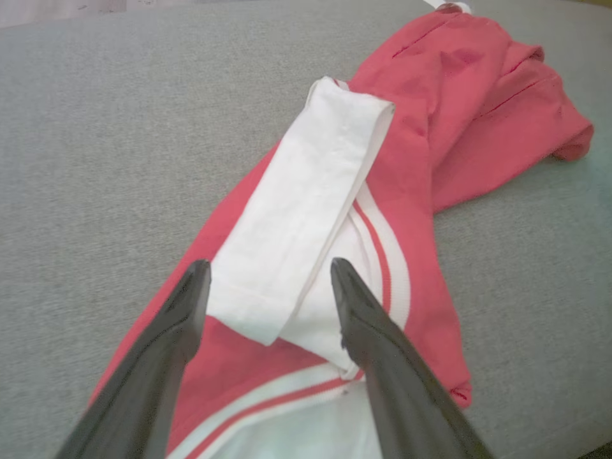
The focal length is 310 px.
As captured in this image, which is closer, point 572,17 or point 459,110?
point 459,110

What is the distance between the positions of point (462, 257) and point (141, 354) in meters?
0.192

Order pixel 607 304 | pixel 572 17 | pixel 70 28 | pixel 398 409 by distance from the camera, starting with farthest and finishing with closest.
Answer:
pixel 572 17 → pixel 70 28 → pixel 607 304 → pixel 398 409

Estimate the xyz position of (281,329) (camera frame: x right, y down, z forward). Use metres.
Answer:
(-0.010, 0.040, 0.124)

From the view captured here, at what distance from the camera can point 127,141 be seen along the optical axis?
0.664 feet

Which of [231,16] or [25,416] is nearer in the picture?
[25,416]

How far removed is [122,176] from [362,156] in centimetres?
14.8

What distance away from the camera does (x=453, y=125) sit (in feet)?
0.687

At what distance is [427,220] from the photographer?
16.7 centimetres

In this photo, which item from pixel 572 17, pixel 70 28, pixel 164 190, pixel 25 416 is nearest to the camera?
pixel 25 416

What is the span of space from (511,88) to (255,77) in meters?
0.183

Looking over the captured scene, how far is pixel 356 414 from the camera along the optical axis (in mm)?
148

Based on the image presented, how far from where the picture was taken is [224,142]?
0.213m

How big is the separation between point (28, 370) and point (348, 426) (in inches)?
6.23

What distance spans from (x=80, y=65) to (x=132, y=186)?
15.0 cm

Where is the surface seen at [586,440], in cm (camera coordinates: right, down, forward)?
(15.5, 11.6, 17.3)

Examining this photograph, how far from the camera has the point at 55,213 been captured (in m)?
0.169

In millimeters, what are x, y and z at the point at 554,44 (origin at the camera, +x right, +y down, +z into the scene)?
(268, -200, 360)

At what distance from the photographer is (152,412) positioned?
56mm

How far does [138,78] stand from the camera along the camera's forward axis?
0.238m

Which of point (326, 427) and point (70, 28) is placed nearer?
point (326, 427)

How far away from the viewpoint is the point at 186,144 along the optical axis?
0.208m

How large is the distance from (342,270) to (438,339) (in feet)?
0.234
